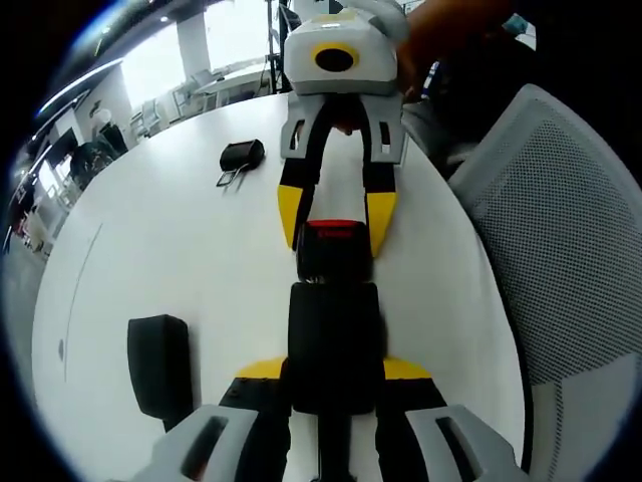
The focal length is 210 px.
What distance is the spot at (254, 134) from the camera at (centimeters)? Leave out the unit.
29.5
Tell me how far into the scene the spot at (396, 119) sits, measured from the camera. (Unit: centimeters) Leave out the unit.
13.0
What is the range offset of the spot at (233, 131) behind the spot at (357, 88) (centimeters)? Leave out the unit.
19.7
